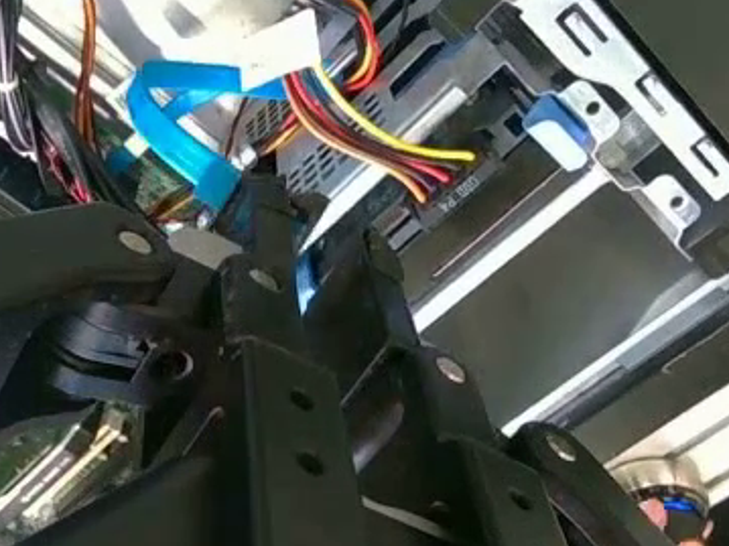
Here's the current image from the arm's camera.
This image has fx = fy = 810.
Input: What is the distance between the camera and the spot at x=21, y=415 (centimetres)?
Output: Around 9.6 centimetres
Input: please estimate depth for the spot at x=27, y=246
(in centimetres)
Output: Around 9.4 centimetres
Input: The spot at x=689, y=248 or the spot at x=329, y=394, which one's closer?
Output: The spot at x=329, y=394
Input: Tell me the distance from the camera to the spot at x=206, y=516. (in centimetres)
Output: Around 7.6 centimetres
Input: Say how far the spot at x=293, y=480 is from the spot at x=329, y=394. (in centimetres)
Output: Around 1.8 centimetres
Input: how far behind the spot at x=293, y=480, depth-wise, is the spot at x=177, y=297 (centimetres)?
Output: Around 3.6 centimetres
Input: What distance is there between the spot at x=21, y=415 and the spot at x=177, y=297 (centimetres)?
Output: Around 2.7 centimetres
